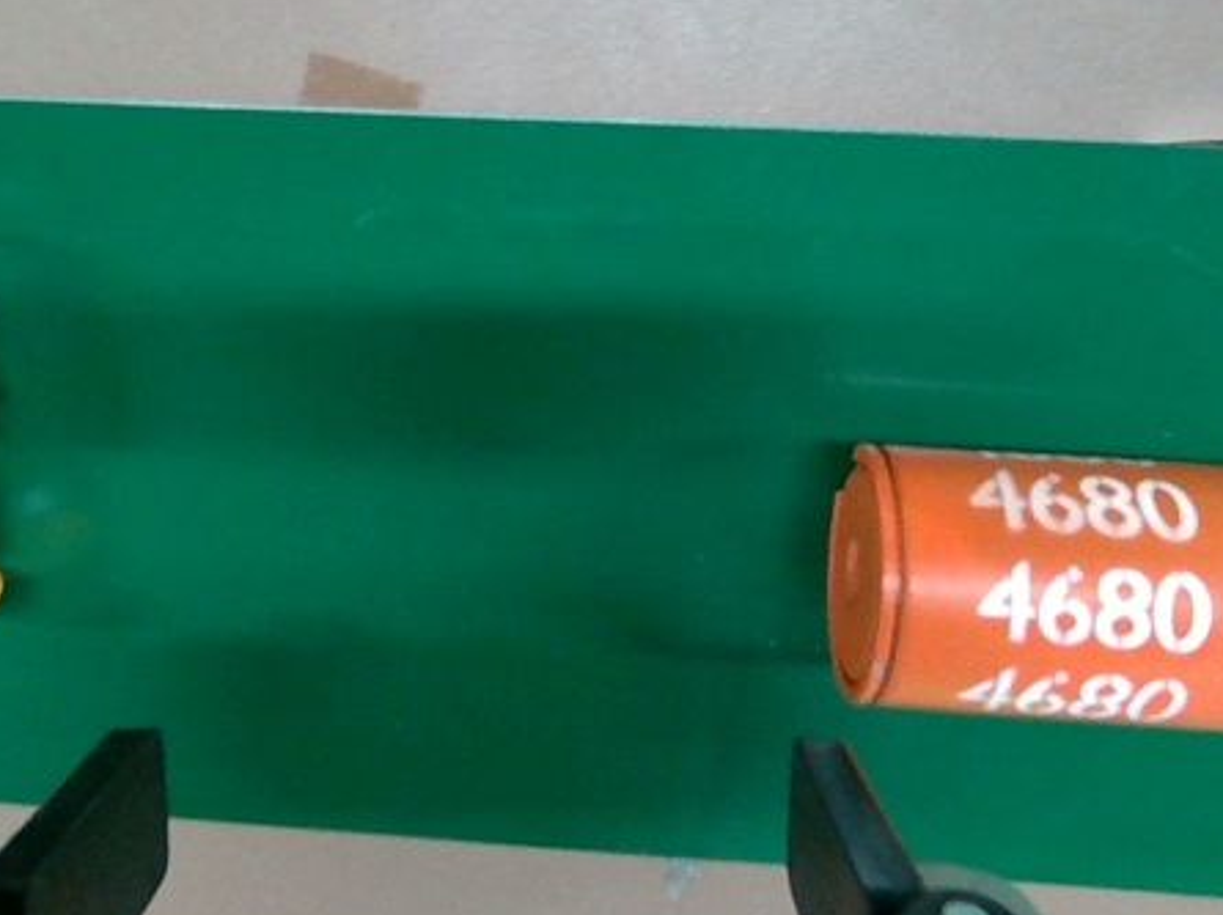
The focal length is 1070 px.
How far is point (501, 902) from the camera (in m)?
0.30
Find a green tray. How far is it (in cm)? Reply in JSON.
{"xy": [405, 462], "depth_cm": 20.4}
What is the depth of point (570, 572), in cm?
20.6
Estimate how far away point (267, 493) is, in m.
0.21
